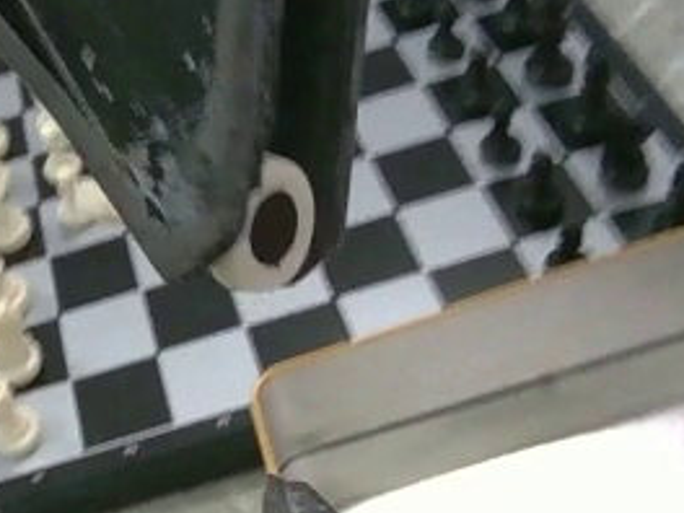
depth reading for the point at (371, 115) (m) ... 0.45
Euclidean the point at (677, 161)–the point at (32, 493) (m) ... 0.25
the point at (115, 117) depth from viewpoint (m) ... 0.14
the point at (32, 511) / the point at (301, 239) distance (m) ... 0.24
